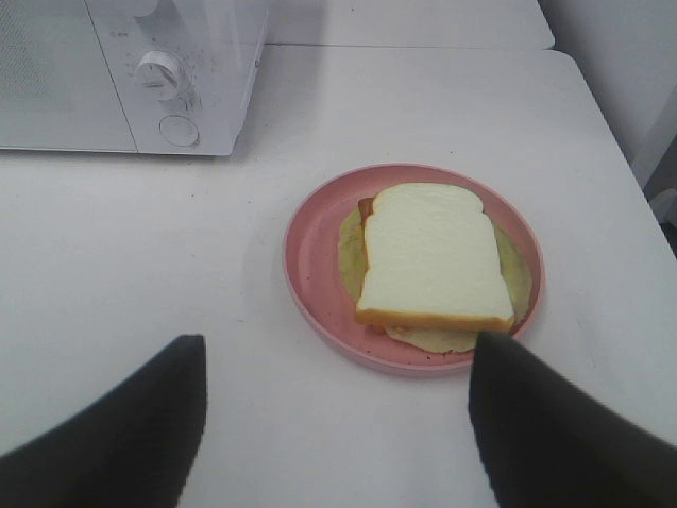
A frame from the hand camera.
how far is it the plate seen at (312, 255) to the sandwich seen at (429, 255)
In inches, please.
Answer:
4.2 in
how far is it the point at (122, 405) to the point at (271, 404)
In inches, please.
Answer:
11.9 in
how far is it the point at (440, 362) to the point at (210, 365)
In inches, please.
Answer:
6.7 in
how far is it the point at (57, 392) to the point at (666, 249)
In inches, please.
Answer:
19.9 in
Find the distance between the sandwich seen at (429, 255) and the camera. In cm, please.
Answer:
40.0 cm
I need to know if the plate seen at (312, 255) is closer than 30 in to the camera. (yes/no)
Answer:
Yes
